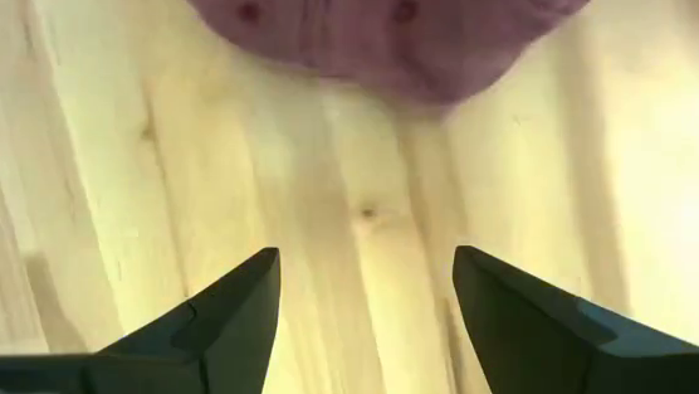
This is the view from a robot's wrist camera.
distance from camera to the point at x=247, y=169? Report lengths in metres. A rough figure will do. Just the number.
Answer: 0.21
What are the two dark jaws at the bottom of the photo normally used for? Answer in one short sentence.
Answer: They are used to grip and pick up objects.
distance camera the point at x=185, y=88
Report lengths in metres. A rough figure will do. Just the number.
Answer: 0.21
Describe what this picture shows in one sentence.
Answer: A gripper with two dark fingers is above a pale wooden surface, with a dull purple, cloth-like item partly in view at the top.
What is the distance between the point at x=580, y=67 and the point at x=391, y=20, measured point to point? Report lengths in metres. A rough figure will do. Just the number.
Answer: 0.09
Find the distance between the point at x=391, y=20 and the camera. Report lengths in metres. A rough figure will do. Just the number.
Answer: 0.20
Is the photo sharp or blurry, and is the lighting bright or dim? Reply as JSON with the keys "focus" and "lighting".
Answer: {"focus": "blurry", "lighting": "bright"}
